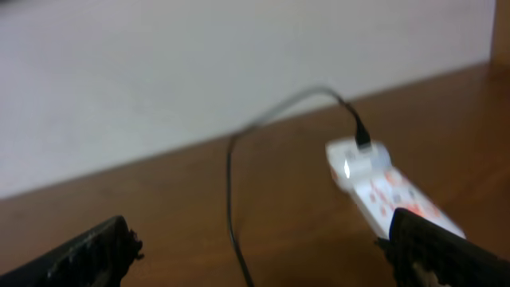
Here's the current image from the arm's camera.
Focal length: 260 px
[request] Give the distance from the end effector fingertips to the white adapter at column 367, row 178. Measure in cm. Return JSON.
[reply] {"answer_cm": 26}
